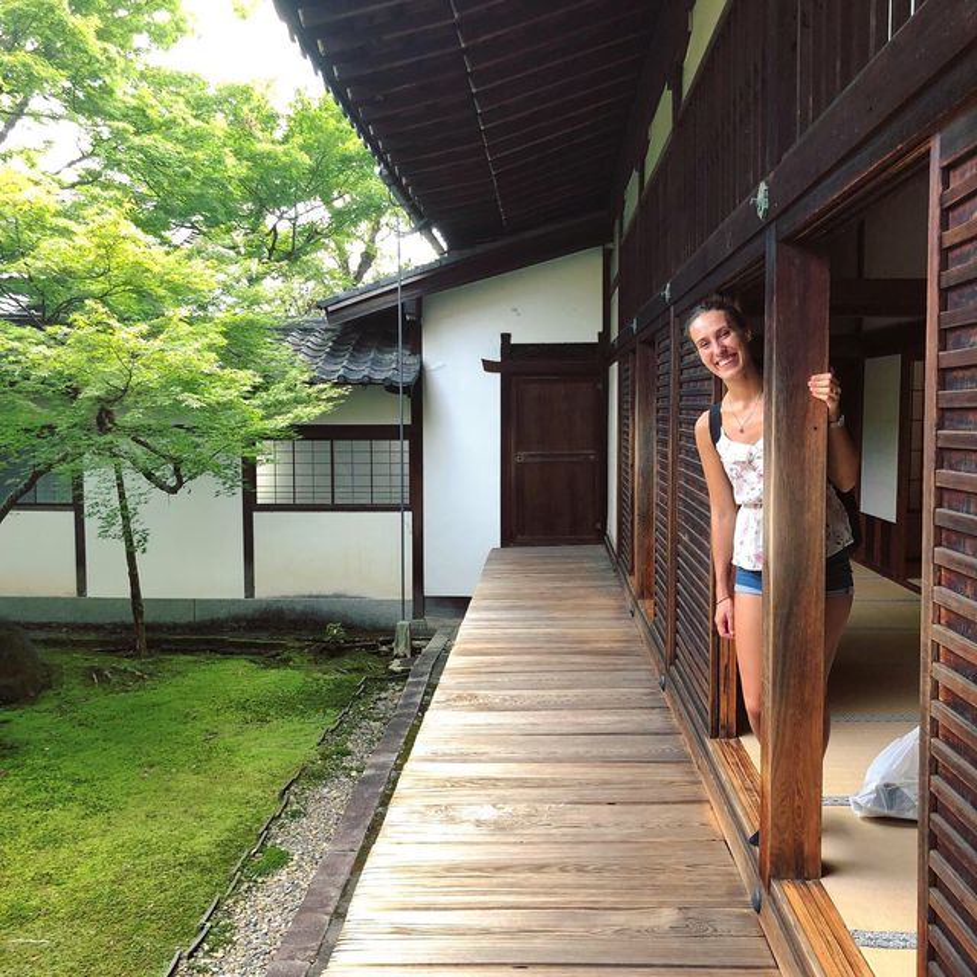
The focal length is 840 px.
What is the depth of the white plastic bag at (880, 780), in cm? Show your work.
Opposite edges: (913, 727), (913, 822)
Actual span ≈ 26.6 cm
Span in pixels = 822 - 727 = 95 px
Depth = focal length * actual span / span in pixels = 840 * 26.6 / 95 = 235.2 cm
